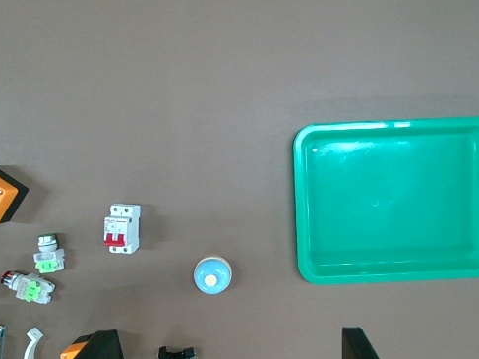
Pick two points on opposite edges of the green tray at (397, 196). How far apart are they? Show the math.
True size ~ 26.4 cm
Edges: (395, 120), (401, 281)
Size in the image = sqrt((401 - 395)**2 + (281 - 120)**2) = 161 px
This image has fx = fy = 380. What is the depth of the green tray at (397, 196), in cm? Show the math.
Distance from the camera = focal length * true size / size in the image = 380 * 26.4 / 161 = 62.3 cm
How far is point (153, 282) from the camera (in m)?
0.662
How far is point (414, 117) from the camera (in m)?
0.633
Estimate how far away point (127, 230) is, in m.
0.594
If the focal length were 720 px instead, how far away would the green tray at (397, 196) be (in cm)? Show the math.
Distance from the camera = focal length * true size / size in the image = 720 * 26.4 / 161 = 118.1 cm
